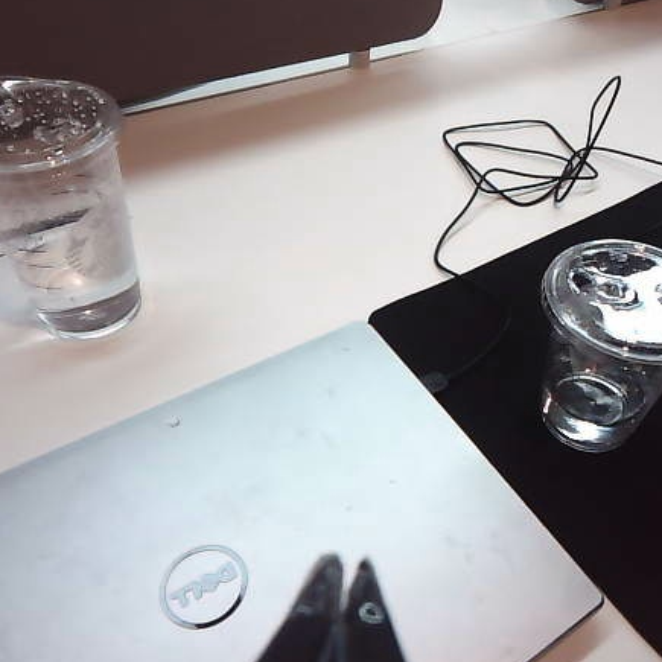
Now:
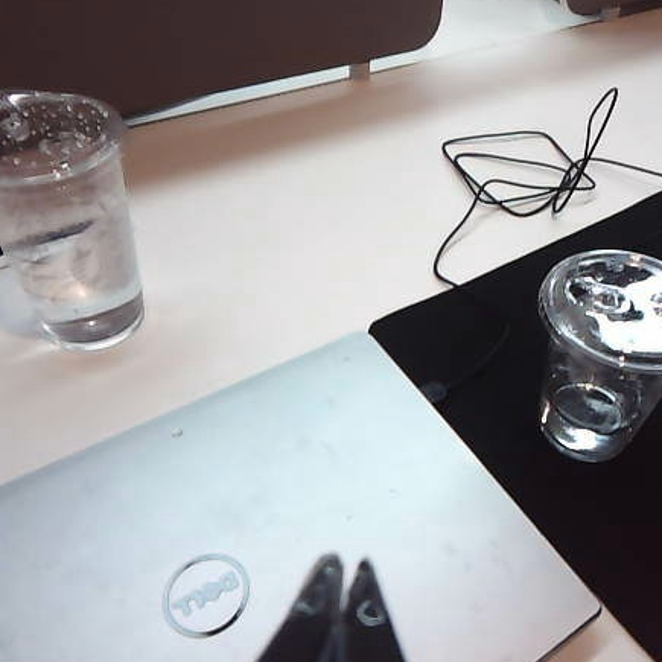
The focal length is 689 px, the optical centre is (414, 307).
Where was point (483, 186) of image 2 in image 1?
[484, 175]
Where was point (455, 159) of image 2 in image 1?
[456, 147]
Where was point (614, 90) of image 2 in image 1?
[616, 78]
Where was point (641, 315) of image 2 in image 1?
[645, 305]
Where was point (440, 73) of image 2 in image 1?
[441, 61]
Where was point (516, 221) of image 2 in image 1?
[518, 210]
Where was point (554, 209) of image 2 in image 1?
[556, 198]
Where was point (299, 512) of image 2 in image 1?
[297, 502]
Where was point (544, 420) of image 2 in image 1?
[545, 411]
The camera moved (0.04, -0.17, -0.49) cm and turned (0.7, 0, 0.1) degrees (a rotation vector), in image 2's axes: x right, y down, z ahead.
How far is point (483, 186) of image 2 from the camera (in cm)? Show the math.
Same point in image 1: (484, 175)
Lens distortion: small
Without the rotation = (484, 175) rotated by (-0.7, 0, -0.1) degrees = (484, 184)
Shift in y = 184 - 186 = -2 px, too small to triangulate
Estimated depth ≈ 64.8 cm
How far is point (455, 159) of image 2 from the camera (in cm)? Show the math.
Same point in image 1: (456, 147)
Lens distortion: small
Without the rotation = (456, 147) rotated by (-0.7, 0, -0.1) degrees = (456, 156)
Shift in y = 156 - 159 = -3 px, too small to triangulate
Estimated depth ≈ 67.7 cm
